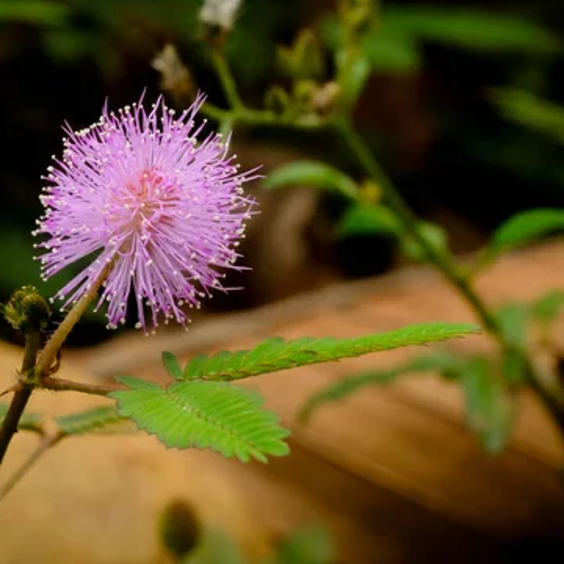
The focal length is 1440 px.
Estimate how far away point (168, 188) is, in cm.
12.0
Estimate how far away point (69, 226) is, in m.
0.12
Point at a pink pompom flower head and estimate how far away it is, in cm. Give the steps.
Pixel: (144, 213)
Endpoints: (110, 326), (198, 94)
Size in pixels = sqrt((198 - 110)**2 + (326 - 94)**2) = 248 px
Physical size ~ 2.1 cm
Depth = focal length * physical size / size in pixels = 1440 * 2.1 / 248 = 12.2 cm
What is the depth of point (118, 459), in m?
0.19
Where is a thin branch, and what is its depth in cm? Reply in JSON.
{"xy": [22, 472], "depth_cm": 12.8}
